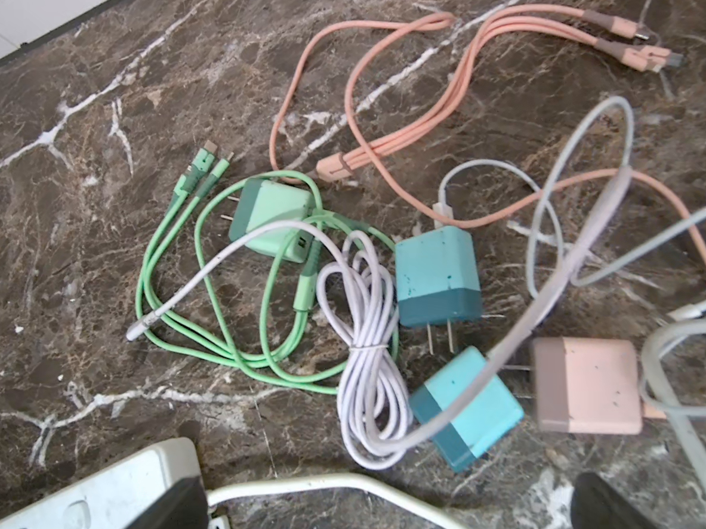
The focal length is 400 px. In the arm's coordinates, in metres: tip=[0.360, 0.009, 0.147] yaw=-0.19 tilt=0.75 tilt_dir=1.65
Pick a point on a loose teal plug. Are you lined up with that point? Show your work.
Loose teal plug: at (488, 413)
Going straight down, the gripper lands at: (434, 438)
Error right in the picture ~ 0.025 m
Error up in the picture ~ 0.009 m
Picture right, in the arm's axes = (cos(yaw), sin(yaw)) = (cos(-0.19), sin(-0.19)) = (0.982, -0.189)
Picture up, in the arm's axes = (-sin(yaw), cos(yaw)) = (0.189, 0.982)
Move = error right * picture right + error up * picture up = 0.025 * (0.982, -0.189) + 0.009 * (0.189, 0.982) = (0.026, 0.004) m
Target = tip + move = (0.360, 0.009) + (0.026, 0.004) = (0.386, 0.013) m
Distance to move = sqrt(0.026**2 + 0.004**2) = 0.026 m
Lined up (within 0.02 m)? 0.026 >= 0.02, so no
